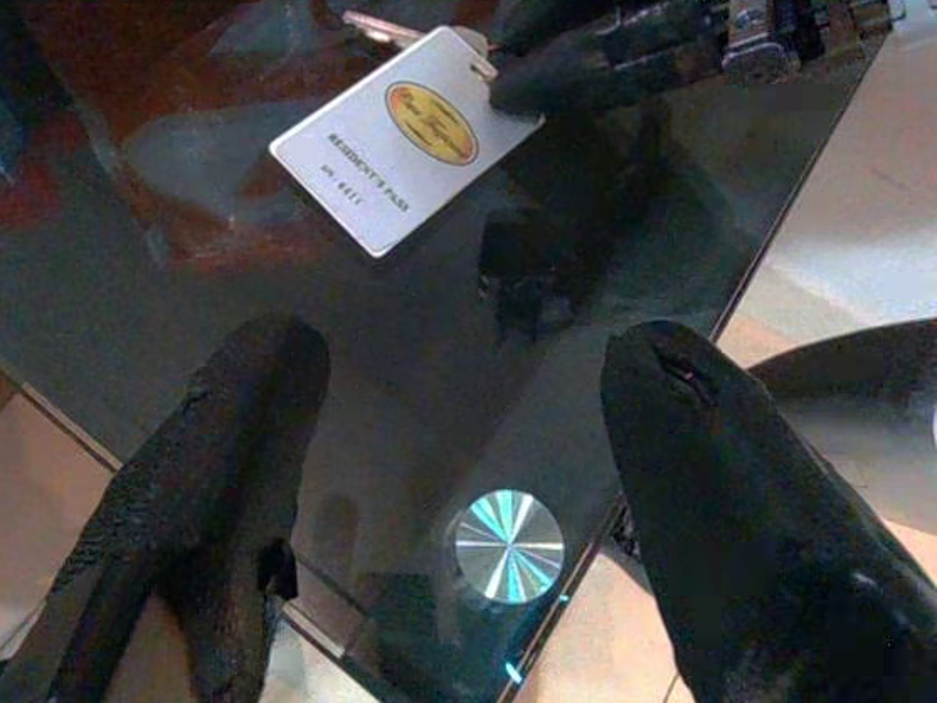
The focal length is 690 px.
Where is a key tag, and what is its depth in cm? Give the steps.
Location: (411, 135)
Opposite edges: (363, 79), (456, 194)
Apparent span = √((456 − 363)² + (194 − 79)²) = 148 px
Real span ≈ 5.5 cm
Depth = focal length × real span ÷ apparent span = 690 × 5.5 ÷ 148 = 25.6 cm
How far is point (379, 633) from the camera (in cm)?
18.6
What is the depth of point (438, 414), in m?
0.210
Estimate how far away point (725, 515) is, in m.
0.069
